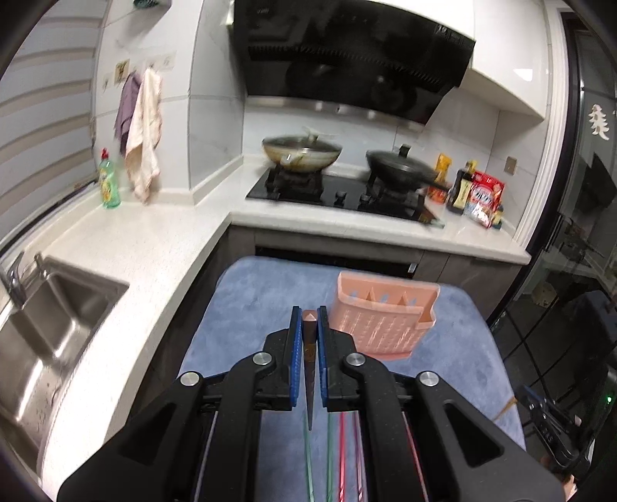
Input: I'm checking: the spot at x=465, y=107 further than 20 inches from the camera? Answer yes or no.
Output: Yes
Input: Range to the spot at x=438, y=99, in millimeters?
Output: Around 796 millimeters
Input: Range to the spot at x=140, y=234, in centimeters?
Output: Around 53.7 centimeters
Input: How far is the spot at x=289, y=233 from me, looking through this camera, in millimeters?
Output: Around 753 millimeters
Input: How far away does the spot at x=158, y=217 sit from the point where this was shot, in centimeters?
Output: Around 62.3 centimeters
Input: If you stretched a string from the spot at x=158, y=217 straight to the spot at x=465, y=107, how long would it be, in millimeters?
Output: Around 1548 millimeters
